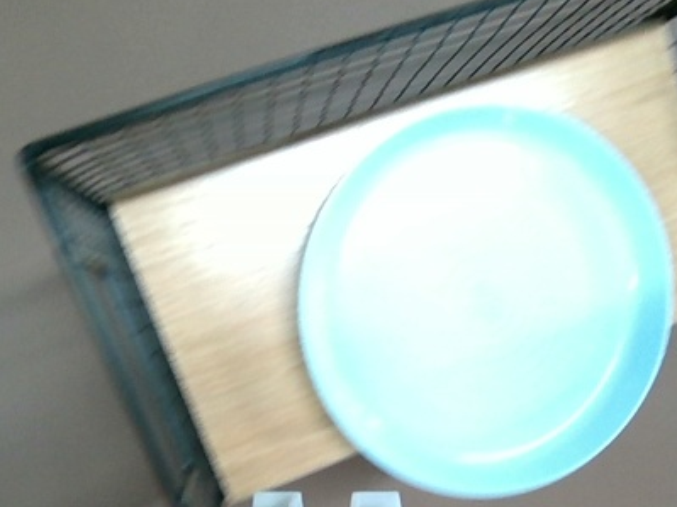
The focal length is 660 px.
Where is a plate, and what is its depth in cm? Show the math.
Position in the image: (486, 277)
Edges: (486, 107), (486, 495)
Apparent span = 495 - 107 = 388 px
Actual span ≈ 18.3 cm
Distance = focal length × actual span / apparent span = 660 × 18.3 / 388 = 31.1 cm
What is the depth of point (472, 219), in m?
0.321
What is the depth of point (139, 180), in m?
0.287
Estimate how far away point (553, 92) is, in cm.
32.5
